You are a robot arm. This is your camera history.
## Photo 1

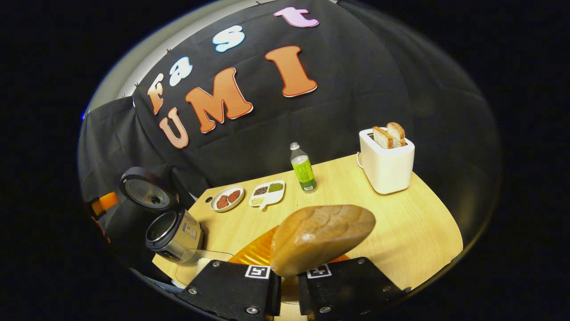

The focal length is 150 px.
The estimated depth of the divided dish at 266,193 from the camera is 22.6 inches.
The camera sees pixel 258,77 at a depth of 21.0 inches.
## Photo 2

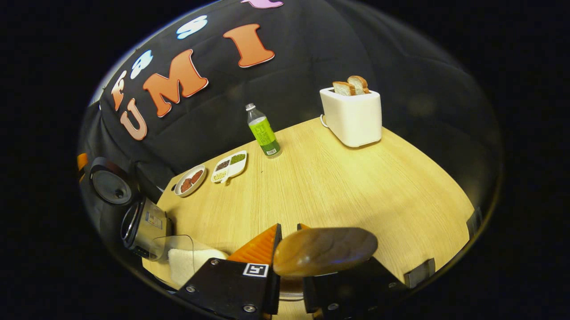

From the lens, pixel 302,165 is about 15.3 inches away.
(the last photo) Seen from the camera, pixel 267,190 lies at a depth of 13.9 inches.
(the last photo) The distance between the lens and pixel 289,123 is 26.2 inches.
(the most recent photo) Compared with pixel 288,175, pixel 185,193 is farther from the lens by 3.8 inches.
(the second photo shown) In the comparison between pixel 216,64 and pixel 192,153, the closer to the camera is pixel 216,64.
